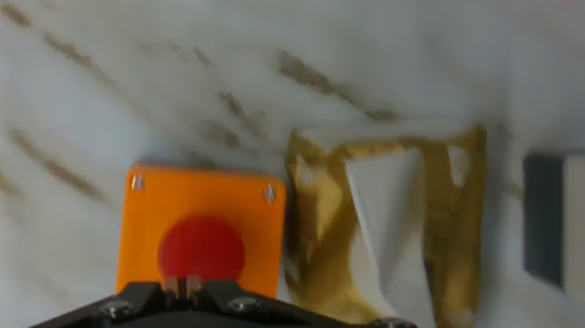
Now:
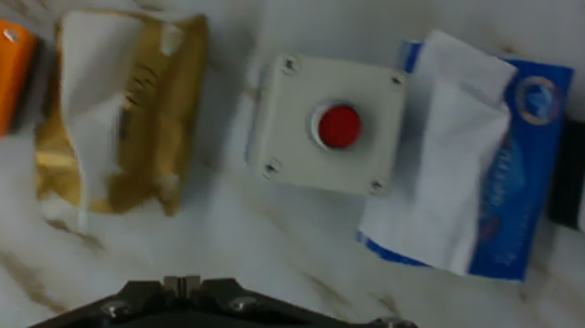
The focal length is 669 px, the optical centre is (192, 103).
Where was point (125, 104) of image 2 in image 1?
[425, 254]
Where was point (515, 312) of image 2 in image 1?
out of view
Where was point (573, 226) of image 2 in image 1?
out of view
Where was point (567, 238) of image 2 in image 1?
out of view
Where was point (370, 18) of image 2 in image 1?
out of view
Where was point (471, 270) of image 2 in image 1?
out of view
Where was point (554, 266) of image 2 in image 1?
out of view
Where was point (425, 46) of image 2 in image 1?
out of view
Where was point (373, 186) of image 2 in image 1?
out of view
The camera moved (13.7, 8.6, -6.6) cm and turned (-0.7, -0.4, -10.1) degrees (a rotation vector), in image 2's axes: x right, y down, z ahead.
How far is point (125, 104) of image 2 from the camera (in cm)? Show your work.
Same point in image 1: (425, 254)
Lens distortion: small
Without the rotation = (425, 254) rotated by (0.7, 0.4, 10.1) degrees = (400, 285)
Parallax in x = 400 - 125 = 275 px
Pixels from centre = 400 - 192 = 208 px
Depth = (focal length * move right - pixels from centre * move ahead) / parallax = (669 * 13.7 - 208 * (-6.6)) / 275 = (9165.3 - (-1372.8)) / 275 = 10538.1 / 275 = 38.3 cm
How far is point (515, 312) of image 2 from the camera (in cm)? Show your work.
Same point in image 1: out of view, so can't triangulate
Estimated depth ≈ 45.8 cm
